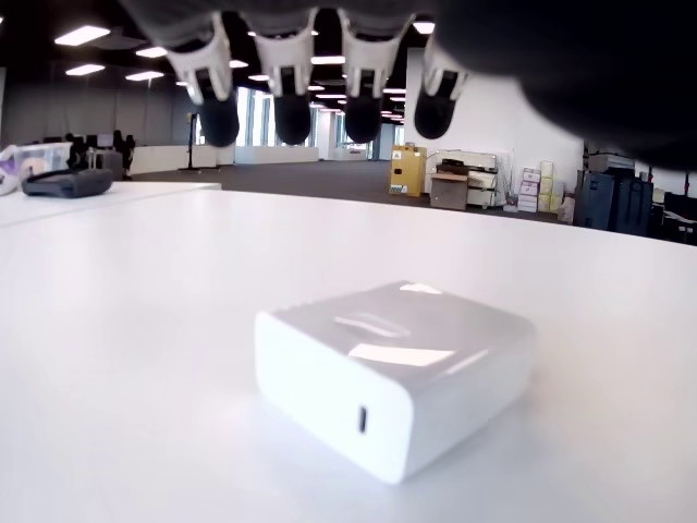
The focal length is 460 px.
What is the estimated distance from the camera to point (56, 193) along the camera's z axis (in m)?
0.554

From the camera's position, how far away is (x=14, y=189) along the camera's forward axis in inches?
25.52

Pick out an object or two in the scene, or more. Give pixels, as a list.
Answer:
- charger (398, 372)
